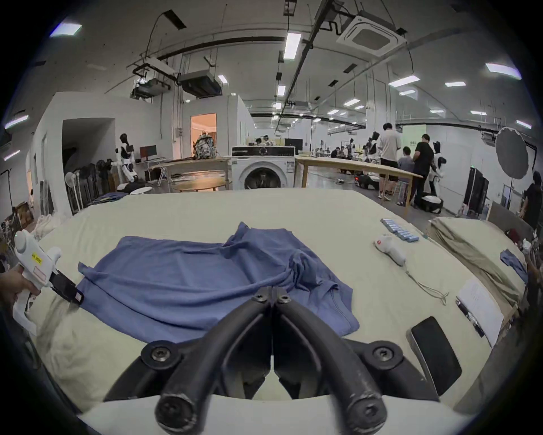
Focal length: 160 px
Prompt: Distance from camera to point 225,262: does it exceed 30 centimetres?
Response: Yep

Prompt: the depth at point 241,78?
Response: About 630 centimetres

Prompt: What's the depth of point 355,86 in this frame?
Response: About 517 centimetres

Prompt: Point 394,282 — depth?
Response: About 28 centimetres

